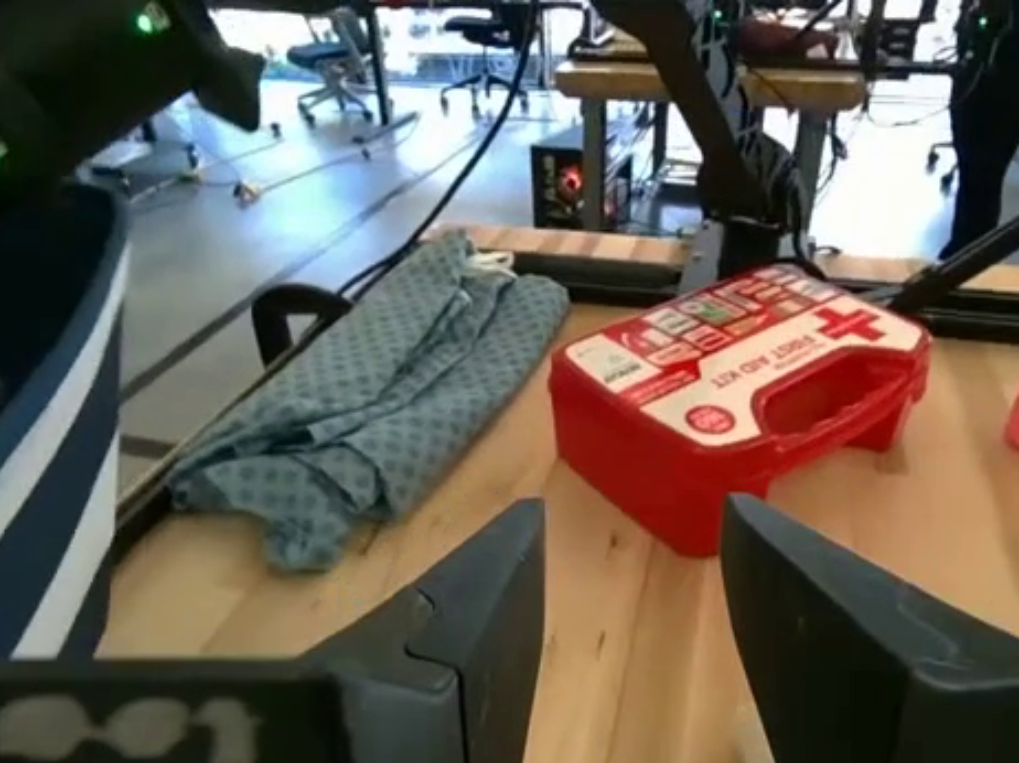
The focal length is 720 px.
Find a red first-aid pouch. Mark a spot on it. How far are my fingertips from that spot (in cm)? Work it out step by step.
Where the fingertips would meet: pixel (639, 528), depth ~ 11.0 cm
Red first-aid pouch: pixel (768, 373), depth ~ 46.0 cm
Ahead = object depth - fingertip depth = 46.0 - 11.0 = 35.0 cm
Right of the fingertips ~ 11.6 cm
Down from the fingertips ~ -3.8 cm
Total distance = sqrt(ahead**2 + right**2 + down**2) = sqrt(35.0**2 + 11.6**2 + (-3.8)**2) = 37.1 cm
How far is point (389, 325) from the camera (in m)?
0.612
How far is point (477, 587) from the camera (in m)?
0.074
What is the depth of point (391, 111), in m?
4.818
